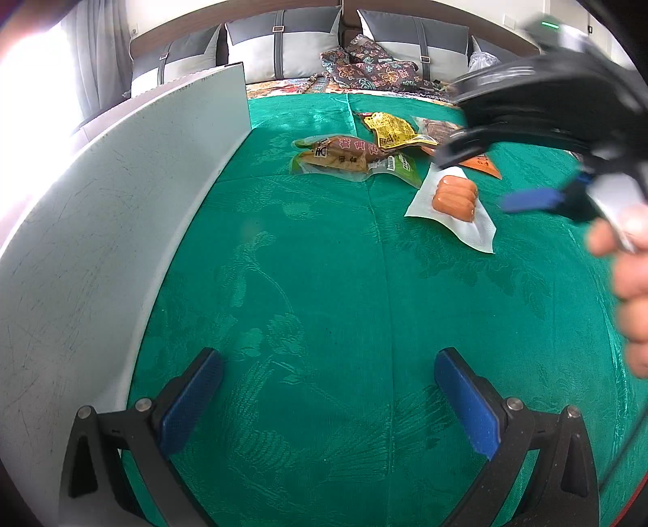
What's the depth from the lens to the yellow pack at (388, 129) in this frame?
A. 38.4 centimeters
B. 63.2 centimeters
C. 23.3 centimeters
C. 23.3 centimeters
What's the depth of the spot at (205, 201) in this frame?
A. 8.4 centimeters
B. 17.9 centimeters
B. 17.9 centimeters
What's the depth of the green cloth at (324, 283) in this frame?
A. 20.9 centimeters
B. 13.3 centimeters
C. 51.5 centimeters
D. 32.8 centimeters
B. 13.3 centimeters
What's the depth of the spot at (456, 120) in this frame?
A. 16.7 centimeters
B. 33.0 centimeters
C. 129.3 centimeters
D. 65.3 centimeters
B. 33.0 centimeters
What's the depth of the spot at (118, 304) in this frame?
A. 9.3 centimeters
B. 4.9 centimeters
A. 9.3 centimeters
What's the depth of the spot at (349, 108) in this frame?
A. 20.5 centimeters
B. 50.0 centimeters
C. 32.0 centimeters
C. 32.0 centimeters
